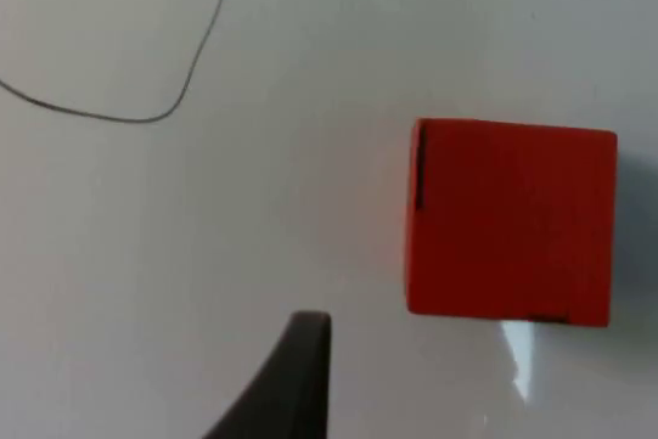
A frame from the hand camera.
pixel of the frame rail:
frame rail not found
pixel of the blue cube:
not in the image
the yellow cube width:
no yellow cube visible
